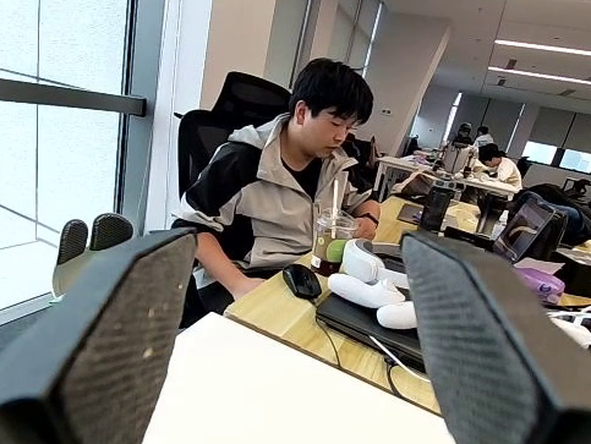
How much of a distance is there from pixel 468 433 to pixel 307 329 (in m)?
0.534

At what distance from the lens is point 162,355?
8.0 centimetres

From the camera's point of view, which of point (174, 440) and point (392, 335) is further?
point (392, 335)

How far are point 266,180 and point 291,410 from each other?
0.707 metres

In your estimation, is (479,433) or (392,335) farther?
(392,335)

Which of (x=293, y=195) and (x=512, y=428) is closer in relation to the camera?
(x=512, y=428)

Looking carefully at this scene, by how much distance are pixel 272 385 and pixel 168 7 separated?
1477 mm

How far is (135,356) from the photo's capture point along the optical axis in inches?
2.71

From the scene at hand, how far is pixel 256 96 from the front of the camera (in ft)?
4.004

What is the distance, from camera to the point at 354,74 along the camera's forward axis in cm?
101.1

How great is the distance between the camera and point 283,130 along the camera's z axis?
43.24 inches

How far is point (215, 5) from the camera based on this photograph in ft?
4.627

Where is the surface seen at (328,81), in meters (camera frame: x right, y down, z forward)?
(0.088, -0.372, 0.989)

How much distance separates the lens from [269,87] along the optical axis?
1232 mm

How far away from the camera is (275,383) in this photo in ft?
1.460

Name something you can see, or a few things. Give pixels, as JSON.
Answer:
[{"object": "window", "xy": [34, 195]}]

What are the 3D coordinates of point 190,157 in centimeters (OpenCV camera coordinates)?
(-33.2, -20.5, 118.2)

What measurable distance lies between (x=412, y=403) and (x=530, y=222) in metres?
0.685
